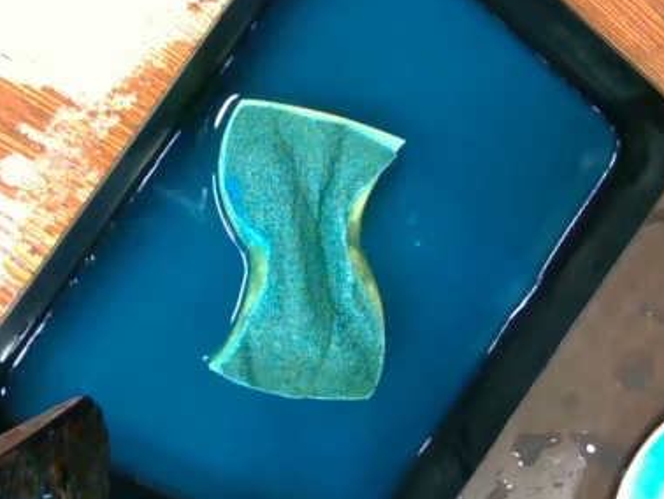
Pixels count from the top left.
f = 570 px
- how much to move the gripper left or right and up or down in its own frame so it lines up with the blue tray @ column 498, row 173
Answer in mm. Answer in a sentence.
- Move 49 millimetres to the right and 22 millimetres down.
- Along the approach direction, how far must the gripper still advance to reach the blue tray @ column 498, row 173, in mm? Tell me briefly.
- 177 millimetres forward.
